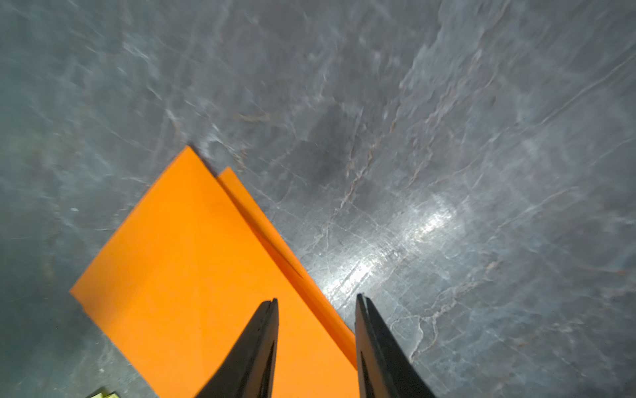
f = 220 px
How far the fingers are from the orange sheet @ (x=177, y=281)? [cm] 13.3 cm away.
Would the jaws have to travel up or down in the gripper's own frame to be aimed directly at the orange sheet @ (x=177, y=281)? Move the gripper down.
